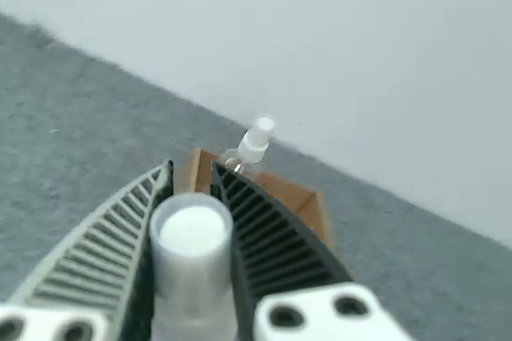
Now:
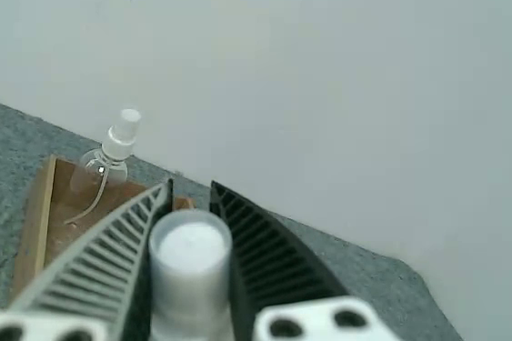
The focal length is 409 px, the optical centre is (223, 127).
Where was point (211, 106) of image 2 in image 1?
[349, 100]
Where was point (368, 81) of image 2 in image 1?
out of view
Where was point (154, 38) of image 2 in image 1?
[296, 32]
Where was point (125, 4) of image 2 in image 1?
out of view
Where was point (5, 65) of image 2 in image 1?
[164, 55]
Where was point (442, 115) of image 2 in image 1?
out of view
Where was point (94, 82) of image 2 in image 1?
[237, 72]
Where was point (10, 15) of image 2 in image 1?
[170, 12]
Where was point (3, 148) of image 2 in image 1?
[159, 131]
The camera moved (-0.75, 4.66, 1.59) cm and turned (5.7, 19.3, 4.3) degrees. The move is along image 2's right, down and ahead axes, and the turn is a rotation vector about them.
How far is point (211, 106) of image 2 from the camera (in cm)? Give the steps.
In image 1: (349, 100)
Lens distortion: small
Corrected for the turn = (349, 100) rotated by (-5.7, -19.3, -4.3) degrees = (207, 137)
Shift in y = 137 - 106 = 31 px
Pixels from centre = 137 - 127 = 10 px
Depth = (focal length · move down - pixels from centre · move ahead) / shift = (409 · 4.66 - 10 · 1.59) / 31 = (1905.94 - 15.9) / 31 = 1890.04 / 31 = 61.0 cm
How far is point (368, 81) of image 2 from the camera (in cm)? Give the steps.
In image 1: out of view, so can't triangulate
Estimated depth ≈ 60.7 cm
